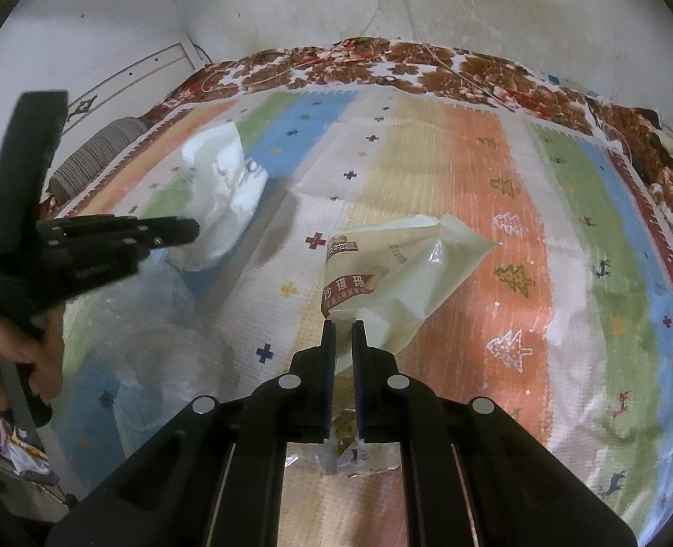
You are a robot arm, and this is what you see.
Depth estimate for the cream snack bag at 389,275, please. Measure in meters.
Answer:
approximately 0.125 meters
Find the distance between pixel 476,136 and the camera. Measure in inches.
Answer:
approximately 15.1 inches
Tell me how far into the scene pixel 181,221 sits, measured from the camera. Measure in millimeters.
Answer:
approximately 172 millimeters
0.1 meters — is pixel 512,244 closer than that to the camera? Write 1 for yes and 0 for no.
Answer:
0
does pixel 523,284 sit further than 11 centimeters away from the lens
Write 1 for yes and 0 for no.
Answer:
1
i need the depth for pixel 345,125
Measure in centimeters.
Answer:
approximately 42.7 centimeters
